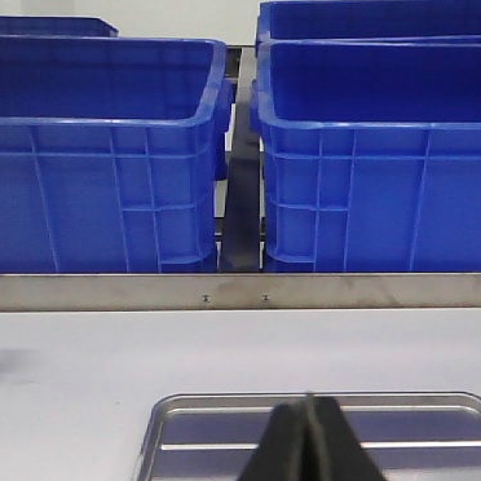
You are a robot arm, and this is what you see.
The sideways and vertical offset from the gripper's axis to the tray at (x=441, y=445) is 93 mm to the right and 178 mm down.
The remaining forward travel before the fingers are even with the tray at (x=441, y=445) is 249 mm.
